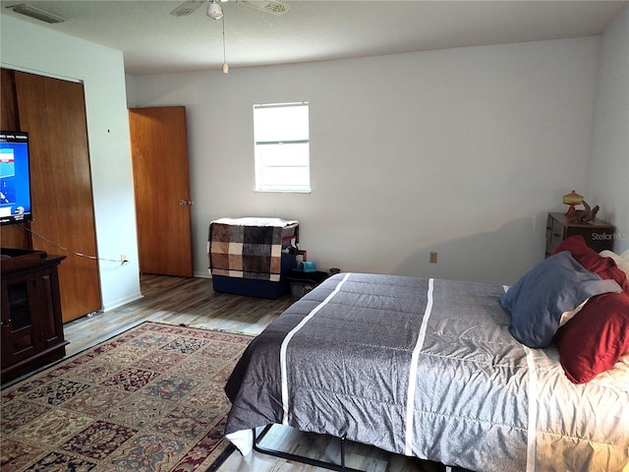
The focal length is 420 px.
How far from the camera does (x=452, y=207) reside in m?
4.20

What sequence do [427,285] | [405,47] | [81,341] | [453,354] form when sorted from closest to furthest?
[453,354], [427,285], [81,341], [405,47]

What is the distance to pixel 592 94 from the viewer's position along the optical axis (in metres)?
3.66

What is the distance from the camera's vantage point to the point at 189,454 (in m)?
2.03

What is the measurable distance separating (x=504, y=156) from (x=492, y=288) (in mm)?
1818

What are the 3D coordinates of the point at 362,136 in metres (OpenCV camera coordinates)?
(0.50, -1.04, 4.41)

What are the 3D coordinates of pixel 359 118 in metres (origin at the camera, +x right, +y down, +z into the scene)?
(0.46, -1.22, 4.39)

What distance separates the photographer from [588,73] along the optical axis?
3.64m

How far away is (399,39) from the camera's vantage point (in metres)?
3.68

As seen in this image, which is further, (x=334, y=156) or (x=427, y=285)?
(x=334, y=156)

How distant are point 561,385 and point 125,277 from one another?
3.95 m

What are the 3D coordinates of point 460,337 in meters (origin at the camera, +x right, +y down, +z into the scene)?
(0.66, 0.46, 1.91)

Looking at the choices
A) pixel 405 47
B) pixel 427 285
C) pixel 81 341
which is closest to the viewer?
pixel 427 285

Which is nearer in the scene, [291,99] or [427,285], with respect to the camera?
[427,285]

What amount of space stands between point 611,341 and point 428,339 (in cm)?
68

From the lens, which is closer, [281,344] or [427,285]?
[281,344]

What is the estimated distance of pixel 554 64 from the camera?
12.2ft

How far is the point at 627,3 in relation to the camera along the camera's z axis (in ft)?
9.42

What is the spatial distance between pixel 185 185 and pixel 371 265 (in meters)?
2.39

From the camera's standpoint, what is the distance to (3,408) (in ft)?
7.88

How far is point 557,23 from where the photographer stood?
327 cm

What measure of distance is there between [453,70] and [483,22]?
0.77 metres

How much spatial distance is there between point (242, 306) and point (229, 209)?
136 centimetres
